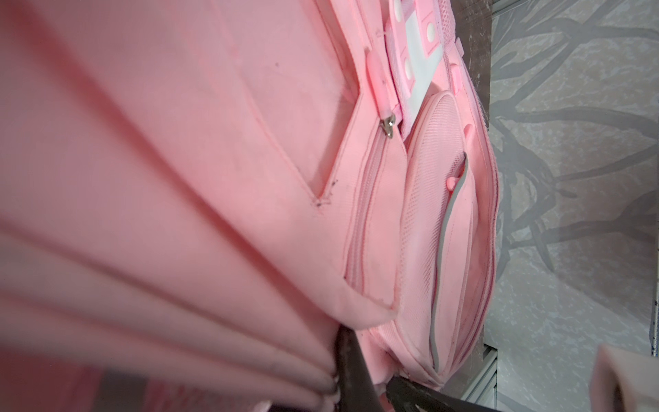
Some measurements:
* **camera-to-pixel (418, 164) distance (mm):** 143
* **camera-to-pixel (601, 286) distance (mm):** 409
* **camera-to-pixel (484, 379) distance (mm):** 481
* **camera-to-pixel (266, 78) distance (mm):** 64
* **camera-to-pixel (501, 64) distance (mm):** 520
